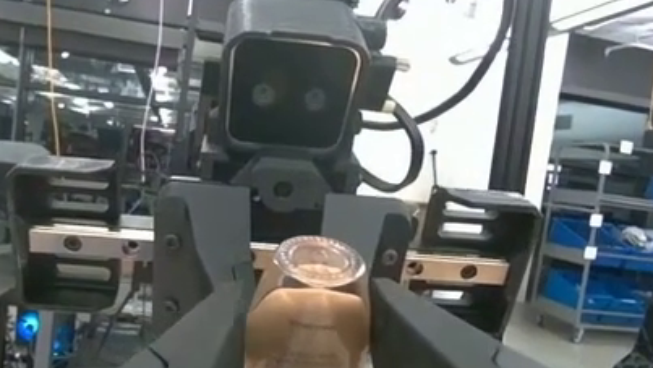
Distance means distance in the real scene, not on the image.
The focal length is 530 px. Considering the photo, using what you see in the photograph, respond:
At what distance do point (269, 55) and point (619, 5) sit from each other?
376.0 cm

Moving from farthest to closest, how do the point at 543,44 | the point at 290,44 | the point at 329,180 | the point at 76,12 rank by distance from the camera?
the point at 76,12 → the point at 543,44 → the point at 329,180 → the point at 290,44

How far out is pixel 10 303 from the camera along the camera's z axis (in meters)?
2.144

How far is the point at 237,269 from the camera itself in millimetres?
151

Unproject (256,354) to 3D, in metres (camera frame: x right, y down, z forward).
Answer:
(-0.014, 0.033, 0.101)

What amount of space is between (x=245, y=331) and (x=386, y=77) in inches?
4.55

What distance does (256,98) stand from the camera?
178mm

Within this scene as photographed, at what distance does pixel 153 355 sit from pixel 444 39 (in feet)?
14.371

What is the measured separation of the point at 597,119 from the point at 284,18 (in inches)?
207.43

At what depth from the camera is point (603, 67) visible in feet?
15.933

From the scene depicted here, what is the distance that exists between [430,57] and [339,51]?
421.6 cm

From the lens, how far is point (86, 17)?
418.6cm

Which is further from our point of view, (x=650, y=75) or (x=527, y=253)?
(x=650, y=75)

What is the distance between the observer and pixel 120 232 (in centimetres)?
17.4

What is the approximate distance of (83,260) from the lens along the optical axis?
174 millimetres

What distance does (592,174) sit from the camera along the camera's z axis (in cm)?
461.2

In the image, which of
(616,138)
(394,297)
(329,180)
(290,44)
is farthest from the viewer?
(616,138)

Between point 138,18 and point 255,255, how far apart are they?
15.128 feet

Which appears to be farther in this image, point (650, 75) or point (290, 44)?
point (650, 75)

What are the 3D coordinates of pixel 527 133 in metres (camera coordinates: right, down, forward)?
(0.243, -0.061, 0.680)

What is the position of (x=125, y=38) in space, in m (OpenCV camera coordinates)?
(-1.681, -1.218, 4.253)

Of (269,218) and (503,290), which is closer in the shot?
(269,218)

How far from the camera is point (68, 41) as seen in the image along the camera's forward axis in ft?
13.647
